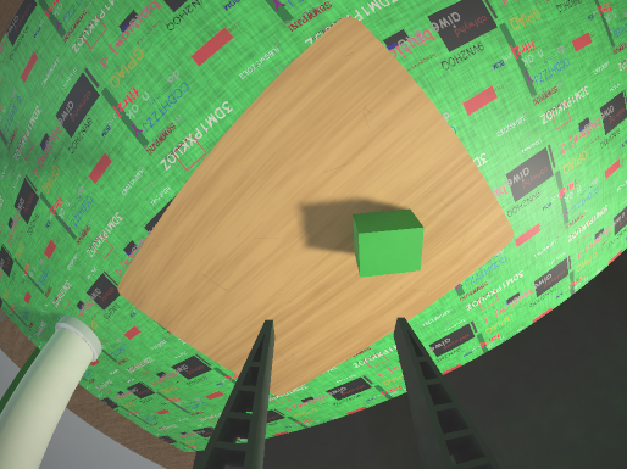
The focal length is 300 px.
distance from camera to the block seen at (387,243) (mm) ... 242
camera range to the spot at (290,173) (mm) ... 255
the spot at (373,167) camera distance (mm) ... 253
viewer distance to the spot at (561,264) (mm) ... 303
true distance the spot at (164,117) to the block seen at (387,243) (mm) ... 224
